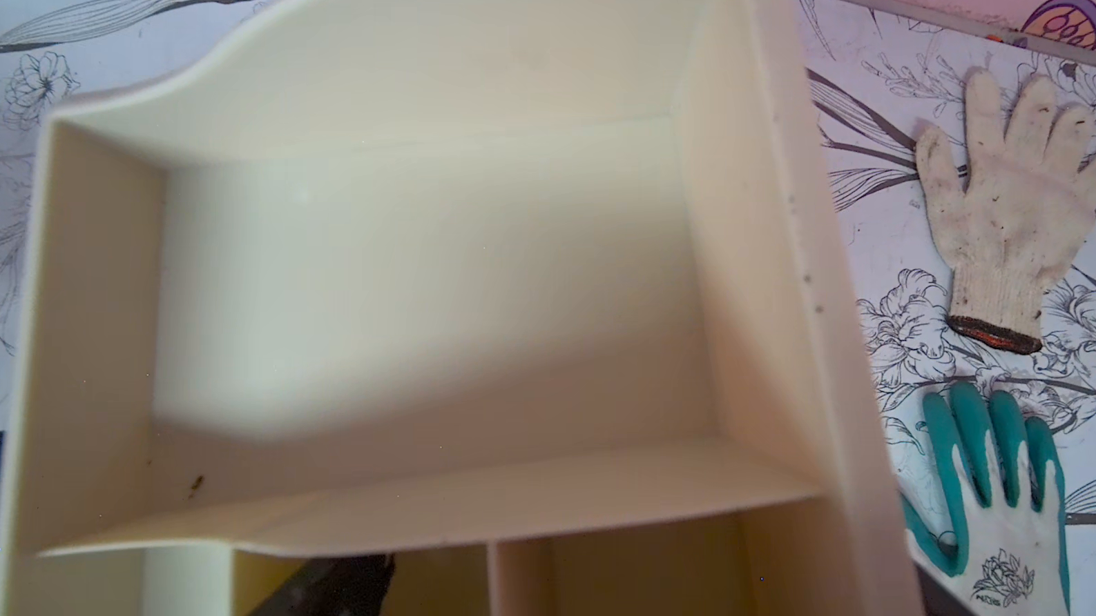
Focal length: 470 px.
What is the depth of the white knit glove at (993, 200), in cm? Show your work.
True size ≈ 13.8 cm
Endpoints: (916, 161), (1080, 245)
Size in pixels = √((1080 − 916)² + (245 − 161)²) = 184 px
Depth = focal length × true size / size in pixels = 470 × 13.8 / 184 = 35.2 cm
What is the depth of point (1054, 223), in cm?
36.5
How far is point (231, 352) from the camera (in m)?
0.124
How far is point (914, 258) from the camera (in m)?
0.368
